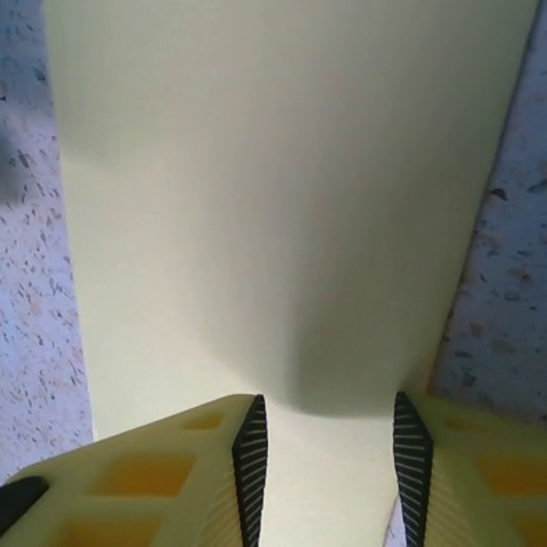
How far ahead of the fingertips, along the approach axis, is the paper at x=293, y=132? 0.8in.
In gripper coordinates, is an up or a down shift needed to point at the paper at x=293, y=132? Up.
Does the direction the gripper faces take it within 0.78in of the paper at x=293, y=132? No.
